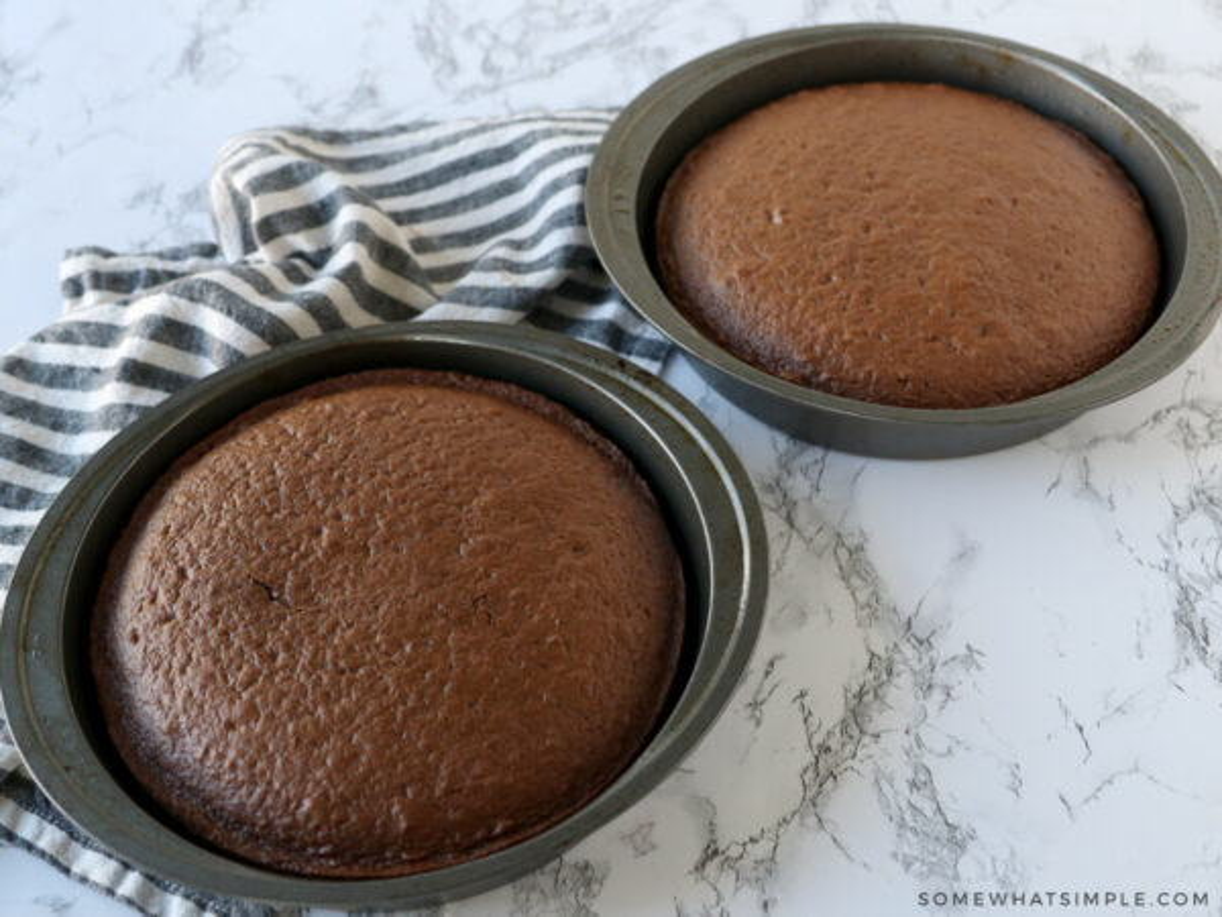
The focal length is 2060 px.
Q1. Let's figure out how wide the browned cake crust at 390,626 is. Give it in millimetres.
A1. 215mm

